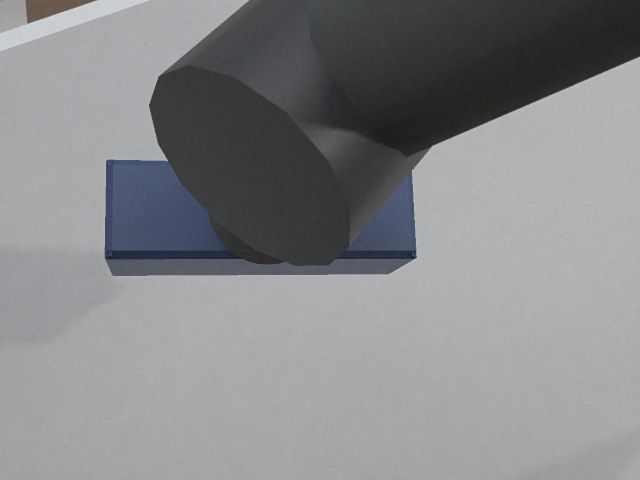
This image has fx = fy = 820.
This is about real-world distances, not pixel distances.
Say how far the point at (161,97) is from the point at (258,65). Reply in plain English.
They're about 0.03m apart.
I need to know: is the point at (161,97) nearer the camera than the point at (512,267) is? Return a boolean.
True
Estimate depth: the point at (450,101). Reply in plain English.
Depth: 0.17m.
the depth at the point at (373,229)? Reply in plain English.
0.35m, roughly.
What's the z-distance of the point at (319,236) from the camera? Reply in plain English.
Its depth is about 0.20m.
